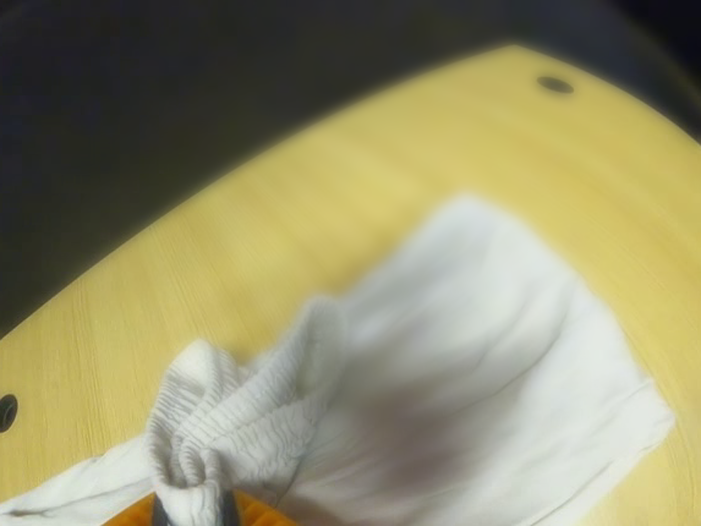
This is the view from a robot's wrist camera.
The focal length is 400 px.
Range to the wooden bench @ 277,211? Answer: 40.6 centimetres
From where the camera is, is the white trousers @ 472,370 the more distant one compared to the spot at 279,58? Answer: no
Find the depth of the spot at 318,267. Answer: 34.6 centimetres
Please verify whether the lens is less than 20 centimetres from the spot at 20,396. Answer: no
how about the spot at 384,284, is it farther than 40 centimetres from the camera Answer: no
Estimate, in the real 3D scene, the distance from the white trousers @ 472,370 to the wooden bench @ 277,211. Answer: 27.1 centimetres
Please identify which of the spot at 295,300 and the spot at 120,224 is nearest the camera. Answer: the spot at 295,300
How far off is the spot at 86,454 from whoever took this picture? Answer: 26.5 centimetres
